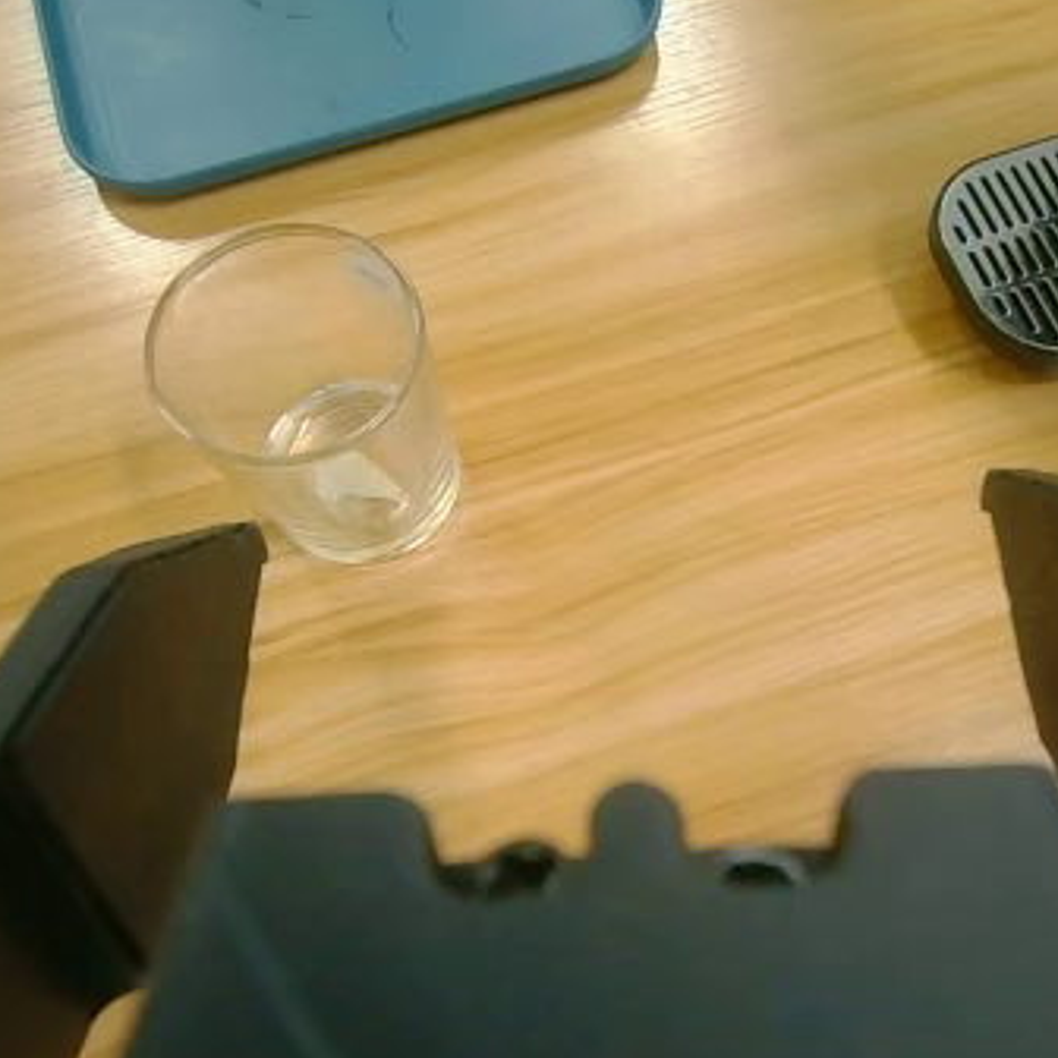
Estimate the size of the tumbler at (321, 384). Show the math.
Real span ≈ 10.2 cm
Endpoints: (201, 257), (447, 518)
Span in the image = sqrt((447 - 201)^2 + (518 - 257)^2) = 359 px
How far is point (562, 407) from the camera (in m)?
0.33
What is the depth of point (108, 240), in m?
0.35
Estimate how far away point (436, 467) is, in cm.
28.9
